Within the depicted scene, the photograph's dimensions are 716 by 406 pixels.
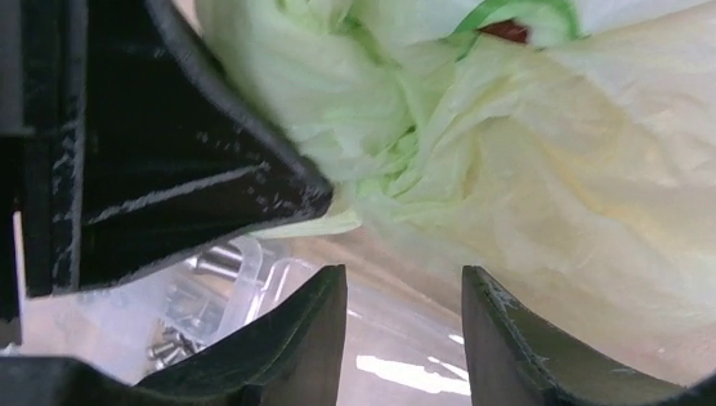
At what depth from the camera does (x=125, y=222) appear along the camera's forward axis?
143 millimetres

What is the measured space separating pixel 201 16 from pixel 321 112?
39 mm

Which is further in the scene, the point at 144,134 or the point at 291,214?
the point at 291,214

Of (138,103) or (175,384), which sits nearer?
(175,384)

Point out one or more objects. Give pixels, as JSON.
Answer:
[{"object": "bag", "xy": [650, 125]}]

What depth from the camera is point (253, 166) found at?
0.156 m

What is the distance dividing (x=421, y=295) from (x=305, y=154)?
0.114m

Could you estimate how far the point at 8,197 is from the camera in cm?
11.2

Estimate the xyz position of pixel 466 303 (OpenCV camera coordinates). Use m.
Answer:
(0.026, 0.024, 0.131)

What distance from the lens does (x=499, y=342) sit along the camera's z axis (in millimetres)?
91

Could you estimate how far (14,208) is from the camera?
11.4 centimetres

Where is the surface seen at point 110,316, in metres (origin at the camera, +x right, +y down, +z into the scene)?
(-0.139, 0.063, 0.329)

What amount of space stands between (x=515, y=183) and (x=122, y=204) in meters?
0.106

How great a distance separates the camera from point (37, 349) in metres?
0.354

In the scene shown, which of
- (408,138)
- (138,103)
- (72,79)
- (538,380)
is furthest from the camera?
(408,138)

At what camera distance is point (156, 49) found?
0.381ft

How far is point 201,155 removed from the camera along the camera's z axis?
145mm

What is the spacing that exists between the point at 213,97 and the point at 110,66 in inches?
0.93
